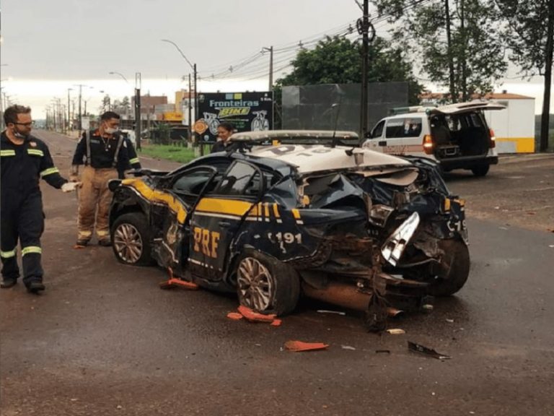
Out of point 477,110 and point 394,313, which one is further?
point 477,110

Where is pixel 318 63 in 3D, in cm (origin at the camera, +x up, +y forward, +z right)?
(1030, 4444, 295)

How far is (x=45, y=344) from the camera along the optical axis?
191 inches

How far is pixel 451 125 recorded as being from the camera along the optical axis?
16.3 m

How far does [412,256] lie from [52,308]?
11.1ft

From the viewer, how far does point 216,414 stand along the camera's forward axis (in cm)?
363

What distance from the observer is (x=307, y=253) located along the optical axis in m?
5.11

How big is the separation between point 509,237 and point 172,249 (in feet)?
18.6

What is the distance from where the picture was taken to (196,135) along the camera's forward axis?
35.9 m

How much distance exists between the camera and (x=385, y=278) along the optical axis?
504 cm

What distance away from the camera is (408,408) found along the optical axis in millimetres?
3721

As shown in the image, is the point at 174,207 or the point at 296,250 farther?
the point at 174,207

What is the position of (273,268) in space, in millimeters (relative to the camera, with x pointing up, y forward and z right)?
(-510, 5281, -27)

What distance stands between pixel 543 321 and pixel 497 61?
2364 cm

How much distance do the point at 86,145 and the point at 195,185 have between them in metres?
2.79

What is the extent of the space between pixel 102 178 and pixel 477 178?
11.7 metres

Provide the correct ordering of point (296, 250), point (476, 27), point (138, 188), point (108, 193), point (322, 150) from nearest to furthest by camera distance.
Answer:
point (296, 250) → point (322, 150) → point (138, 188) → point (108, 193) → point (476, 27)

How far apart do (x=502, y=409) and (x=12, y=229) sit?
492 cm

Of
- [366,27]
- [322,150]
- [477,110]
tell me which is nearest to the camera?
[322,150]

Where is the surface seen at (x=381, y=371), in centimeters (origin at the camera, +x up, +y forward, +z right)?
(-113, 431, 73)

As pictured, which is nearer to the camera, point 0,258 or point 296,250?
point 296,250

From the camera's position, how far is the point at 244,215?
5.61 m

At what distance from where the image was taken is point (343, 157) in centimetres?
572
